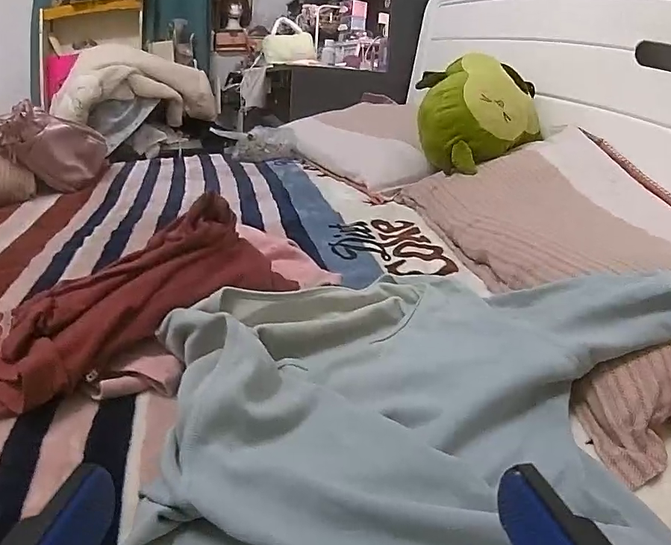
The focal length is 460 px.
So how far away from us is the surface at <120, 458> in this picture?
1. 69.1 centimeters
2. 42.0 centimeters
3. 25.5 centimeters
3
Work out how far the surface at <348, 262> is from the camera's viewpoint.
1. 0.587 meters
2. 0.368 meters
1
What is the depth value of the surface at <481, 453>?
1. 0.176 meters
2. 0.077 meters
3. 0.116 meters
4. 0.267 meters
4
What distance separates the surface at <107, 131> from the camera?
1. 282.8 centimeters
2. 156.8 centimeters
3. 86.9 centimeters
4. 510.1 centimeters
2
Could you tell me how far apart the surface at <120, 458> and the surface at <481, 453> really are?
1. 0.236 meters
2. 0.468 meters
1
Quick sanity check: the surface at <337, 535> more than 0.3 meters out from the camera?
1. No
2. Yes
1
